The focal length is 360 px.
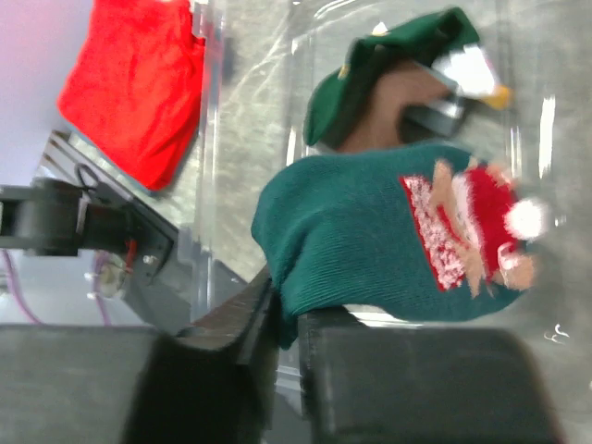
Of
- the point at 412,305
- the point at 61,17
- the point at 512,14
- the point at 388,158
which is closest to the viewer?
the point at 412,305

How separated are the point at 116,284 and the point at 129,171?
0.164m

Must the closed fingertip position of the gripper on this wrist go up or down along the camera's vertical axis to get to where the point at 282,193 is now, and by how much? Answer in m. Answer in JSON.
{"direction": "up", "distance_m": 0.028}

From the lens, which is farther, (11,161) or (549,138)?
(11,161)

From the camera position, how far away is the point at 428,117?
0.295 metres

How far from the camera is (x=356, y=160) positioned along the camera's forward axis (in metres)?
0.139

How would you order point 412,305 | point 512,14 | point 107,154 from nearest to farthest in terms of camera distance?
point 412,305, point 512,14, point 107,154

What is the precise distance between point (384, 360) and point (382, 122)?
0.293 meters

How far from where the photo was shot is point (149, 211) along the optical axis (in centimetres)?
49.7

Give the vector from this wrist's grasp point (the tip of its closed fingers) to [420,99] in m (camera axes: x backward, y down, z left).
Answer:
(-0.127, -0.111, -0.095)

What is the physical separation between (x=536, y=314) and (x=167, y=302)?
391mm

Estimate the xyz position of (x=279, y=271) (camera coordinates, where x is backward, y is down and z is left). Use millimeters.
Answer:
(-113, 16, 7)

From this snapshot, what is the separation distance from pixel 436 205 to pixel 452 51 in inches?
7.40

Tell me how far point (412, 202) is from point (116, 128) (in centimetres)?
46.9

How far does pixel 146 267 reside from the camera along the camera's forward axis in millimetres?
477

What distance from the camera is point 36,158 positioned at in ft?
2.146

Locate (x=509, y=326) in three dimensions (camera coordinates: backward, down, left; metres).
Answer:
(-0.271, 0.080, -0.155)

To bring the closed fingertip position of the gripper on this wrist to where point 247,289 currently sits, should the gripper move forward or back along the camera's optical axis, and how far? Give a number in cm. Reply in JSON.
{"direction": "back", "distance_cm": 4.3}

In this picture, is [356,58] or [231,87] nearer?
[356,58]

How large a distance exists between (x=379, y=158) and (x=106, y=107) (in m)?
0.486

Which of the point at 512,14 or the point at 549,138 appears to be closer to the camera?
the point at 549,138

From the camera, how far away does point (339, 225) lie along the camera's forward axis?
0.387 feet

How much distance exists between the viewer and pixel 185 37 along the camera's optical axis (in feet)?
1.386

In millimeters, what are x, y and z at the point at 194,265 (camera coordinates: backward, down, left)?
(-440, 54, 131)

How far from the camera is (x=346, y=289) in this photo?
105 millimetres

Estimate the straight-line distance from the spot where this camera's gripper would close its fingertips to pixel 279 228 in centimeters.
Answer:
2.9

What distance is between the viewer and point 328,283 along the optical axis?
104mm
